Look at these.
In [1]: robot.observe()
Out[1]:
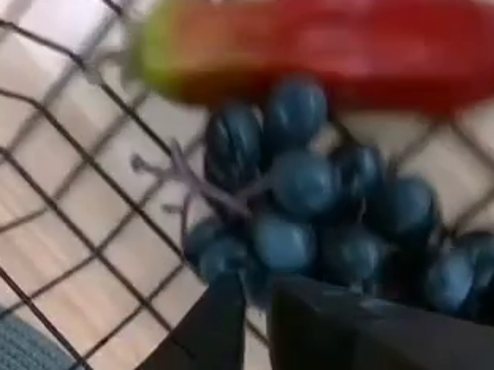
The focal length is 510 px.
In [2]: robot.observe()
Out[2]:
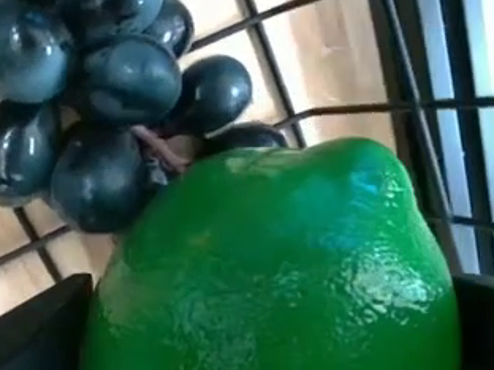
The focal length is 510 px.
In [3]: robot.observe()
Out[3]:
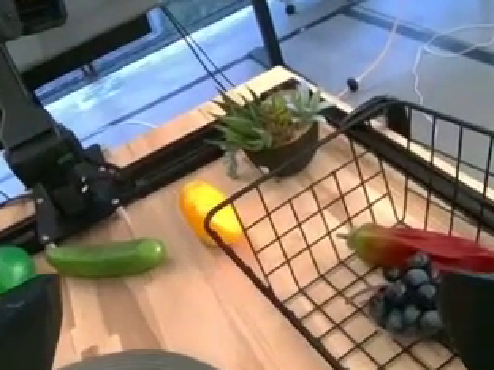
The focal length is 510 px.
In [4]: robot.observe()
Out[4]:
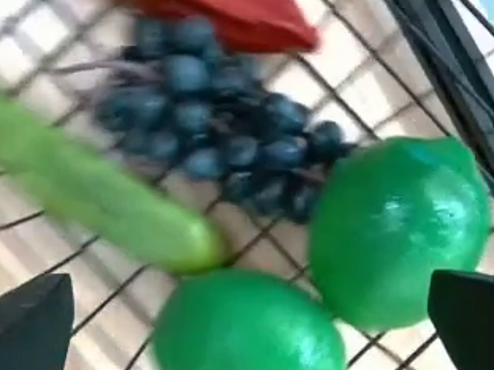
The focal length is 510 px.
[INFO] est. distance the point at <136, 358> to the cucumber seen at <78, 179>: 0.097 meters
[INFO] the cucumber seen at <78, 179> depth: 0.222 meters
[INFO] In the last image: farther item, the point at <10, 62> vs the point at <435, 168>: The point at <10, 62>
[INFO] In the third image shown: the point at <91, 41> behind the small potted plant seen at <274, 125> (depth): 0.373 meters
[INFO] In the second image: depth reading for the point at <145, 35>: 0.093 meters
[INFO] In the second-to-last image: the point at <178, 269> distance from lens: 0.579 meters
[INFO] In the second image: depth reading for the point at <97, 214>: 0.093 meters
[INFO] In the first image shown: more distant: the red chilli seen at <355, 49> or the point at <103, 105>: The point at <103, 105>
